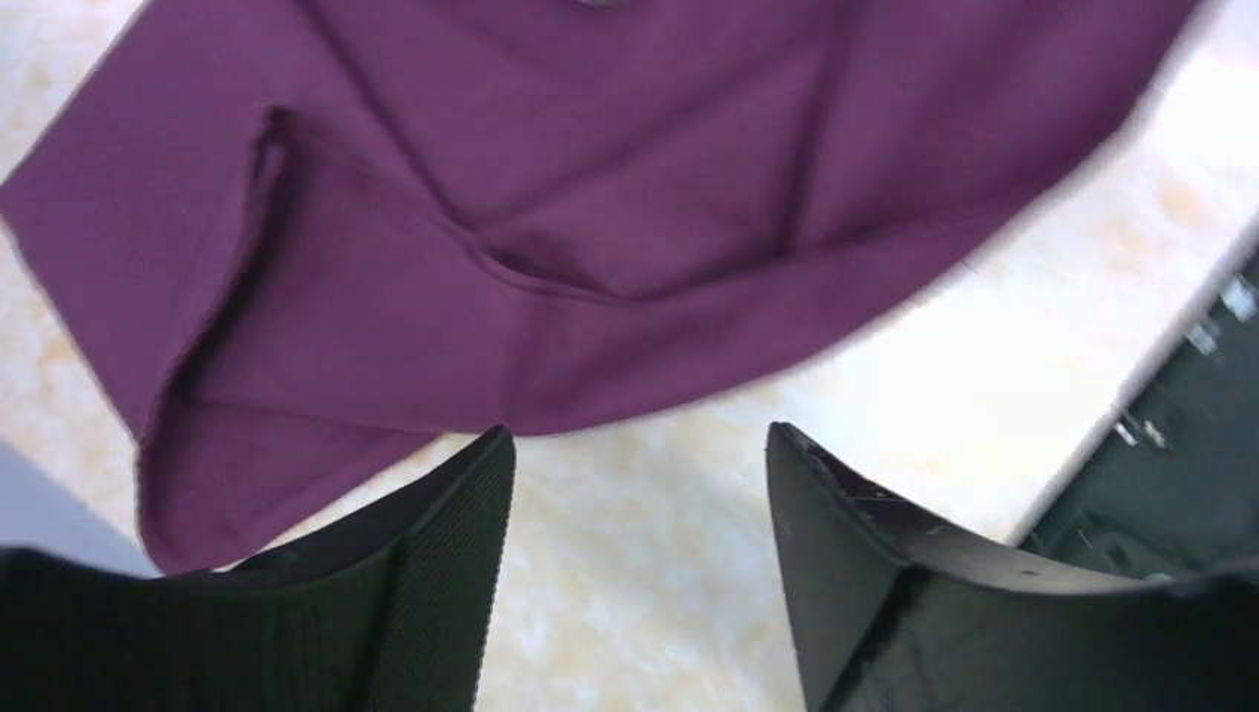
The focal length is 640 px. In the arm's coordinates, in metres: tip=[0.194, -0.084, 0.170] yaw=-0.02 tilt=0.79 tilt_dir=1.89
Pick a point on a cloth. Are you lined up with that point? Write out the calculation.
Cloth: pixel (400, 221)
Where the gripper would land if lowered straight down: (747, 357)
Gap right in the image ~ -0.183 m
Gap up in the image ~ 0.063 m
Image right, in the arm's axes = (cos(yaw), sin(yaw)) = (cos(-0.02), sin(-0.02)) = (1.000, -0.020)
Image up, in the arm's axes = (-sin(yaw), cos(yaw)) = (0.020, 1.000)
Move = gap right * image right + gap up * image up = -0.183 * (1.000, -0.020) + 0.063 * (0.020, 1.000) = (-0.182, 0.067) m
Target = tip + move = (0.194, -0.084) + (-0.182, 0.067) = (0.012, -0.017) m
Length of the move = sqrt((-0.182)**2 + 0.067**2) = 0.194 m
Lined up (within 0.02 m)? 0.194 >= 0.02, so no
